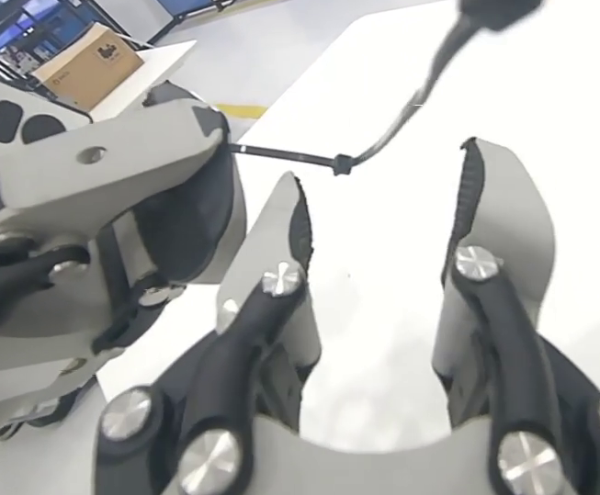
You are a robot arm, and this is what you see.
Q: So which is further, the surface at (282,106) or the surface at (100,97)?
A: surface at (100,97)
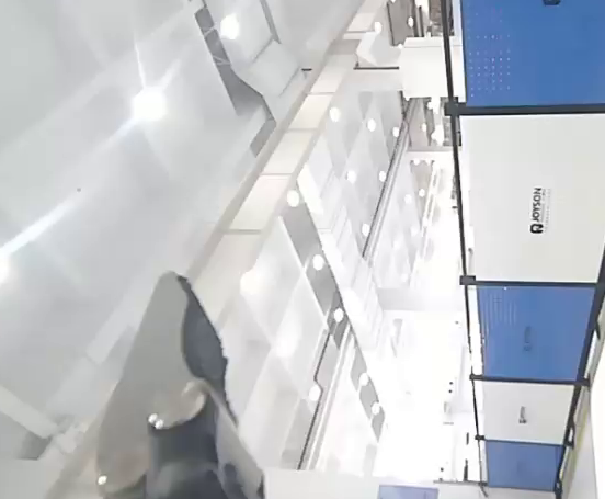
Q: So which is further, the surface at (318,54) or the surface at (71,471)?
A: surface at (318,54)
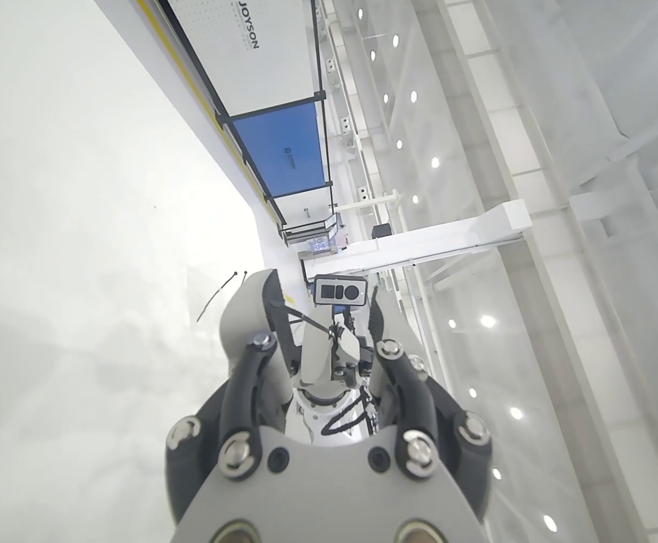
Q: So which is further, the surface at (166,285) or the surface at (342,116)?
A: surface at (342,116)
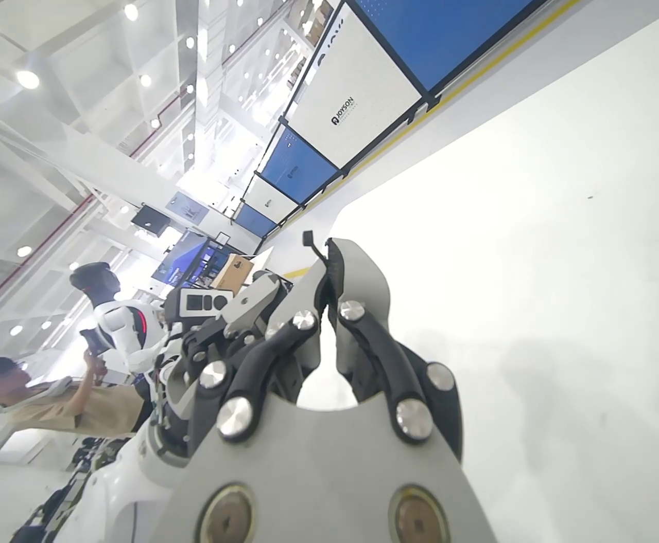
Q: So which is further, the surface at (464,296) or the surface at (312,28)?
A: surface at (312,28)
